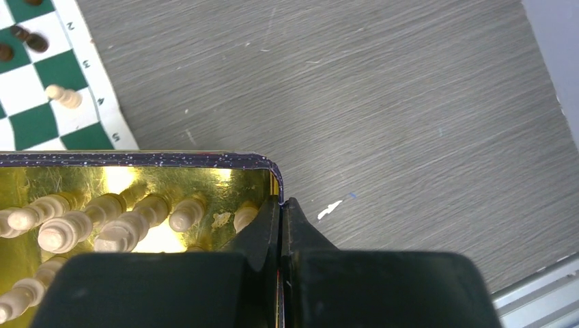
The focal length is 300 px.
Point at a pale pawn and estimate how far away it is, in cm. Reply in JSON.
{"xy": [125, 230], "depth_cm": 15.6}
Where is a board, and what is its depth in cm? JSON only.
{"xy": [41, 126], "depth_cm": 26.2}
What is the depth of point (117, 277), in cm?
3.2
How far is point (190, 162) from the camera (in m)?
0.130
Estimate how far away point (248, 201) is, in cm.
18.8
